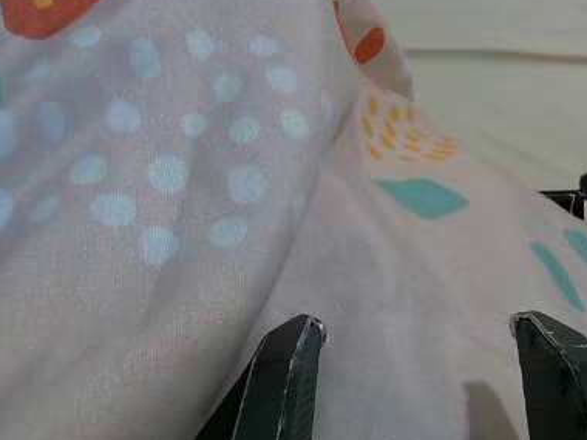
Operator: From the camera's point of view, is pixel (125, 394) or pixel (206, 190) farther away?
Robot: Pixel (206, 190).
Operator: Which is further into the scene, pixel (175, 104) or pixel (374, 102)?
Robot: Pixel (374, 102).
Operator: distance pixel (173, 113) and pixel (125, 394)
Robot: 2.1 inches.
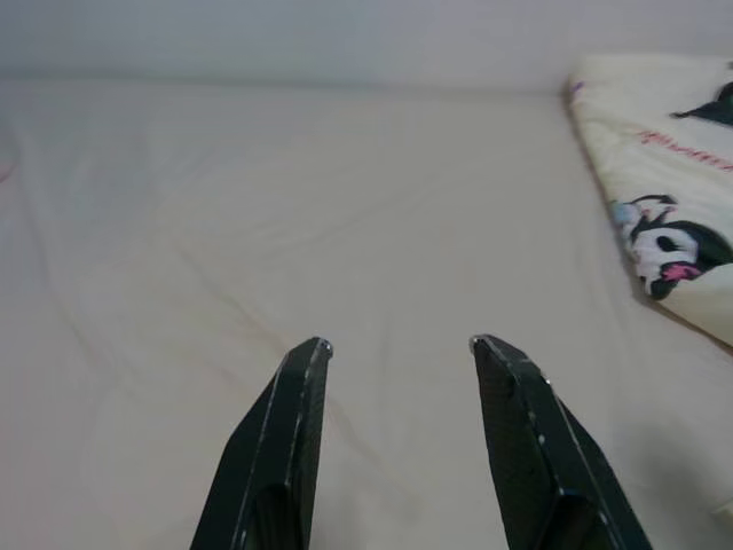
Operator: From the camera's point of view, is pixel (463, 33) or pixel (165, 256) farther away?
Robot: Pixel (463, 33).
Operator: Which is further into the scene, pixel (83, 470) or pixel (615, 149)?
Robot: Pixel (615, 149).
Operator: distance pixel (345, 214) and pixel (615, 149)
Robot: 16.6 inches.
